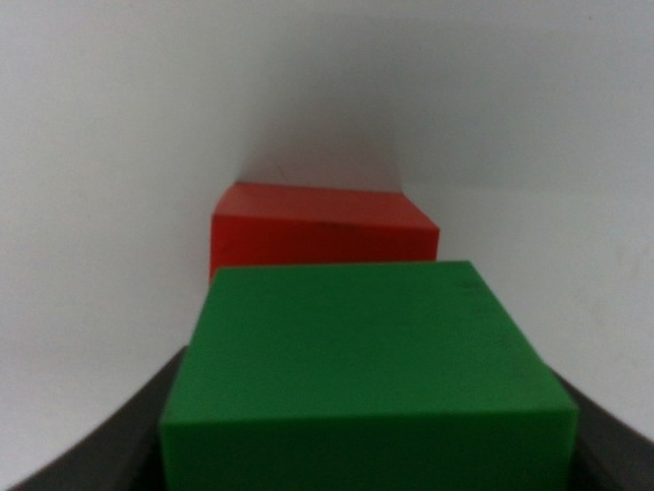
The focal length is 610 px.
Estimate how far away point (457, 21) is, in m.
0.170
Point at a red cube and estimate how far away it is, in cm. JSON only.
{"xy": [326, 233], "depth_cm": 13.7}
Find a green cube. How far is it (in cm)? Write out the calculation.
Location: (367, 368)
Opposite edges: (176, 376), (555, 376)
Apparent size = 555 - 176 = 379 px
Actual size ~ 5.6 cm
Distance = focal length * actual size / apparent size = 610 * 5.6 / 379 = 9.0 cm
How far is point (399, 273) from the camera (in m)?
0.122
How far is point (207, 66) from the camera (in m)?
0.167
